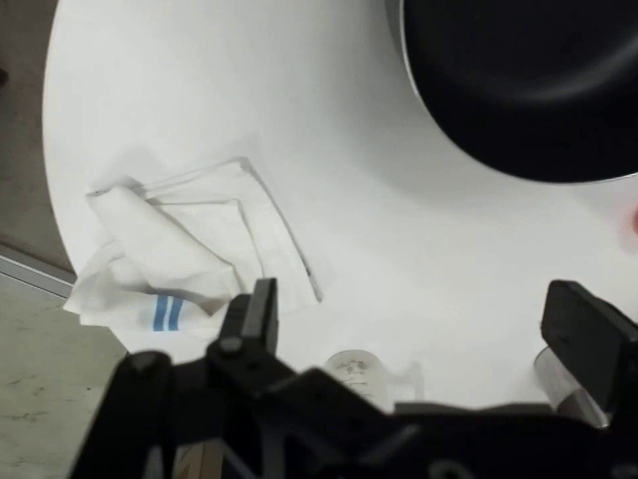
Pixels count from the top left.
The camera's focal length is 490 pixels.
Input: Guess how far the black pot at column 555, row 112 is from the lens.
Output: 37.1 centimeters
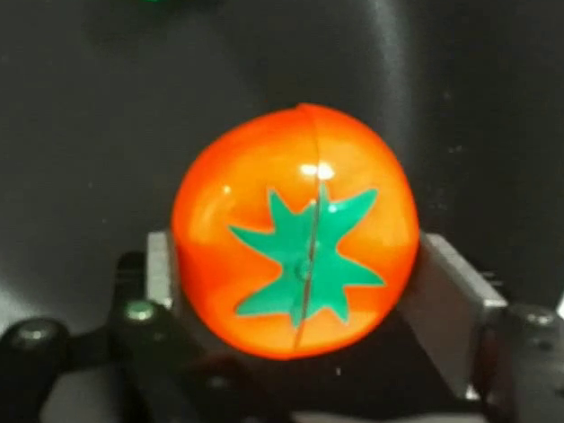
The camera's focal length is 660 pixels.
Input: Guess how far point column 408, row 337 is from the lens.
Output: 21.2 centimeters
